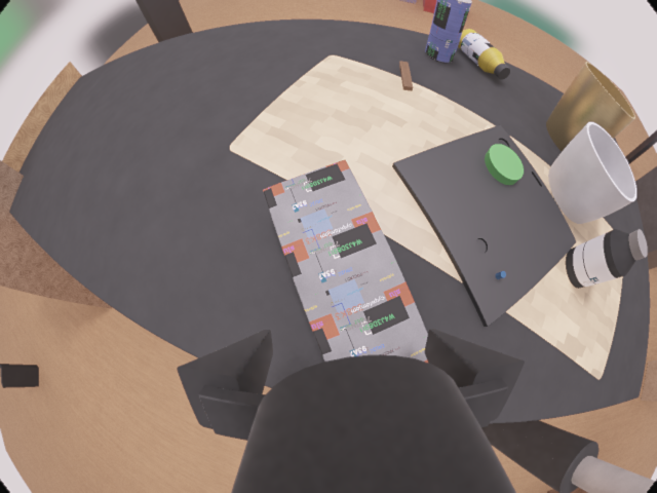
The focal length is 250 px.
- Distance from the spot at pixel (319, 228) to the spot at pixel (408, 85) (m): 0.266
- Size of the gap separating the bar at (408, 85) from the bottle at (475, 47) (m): 0.145
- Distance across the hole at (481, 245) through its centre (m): 0.016
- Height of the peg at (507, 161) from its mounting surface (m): 0.013
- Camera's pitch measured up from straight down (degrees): 17
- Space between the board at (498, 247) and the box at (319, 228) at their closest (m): 0.060
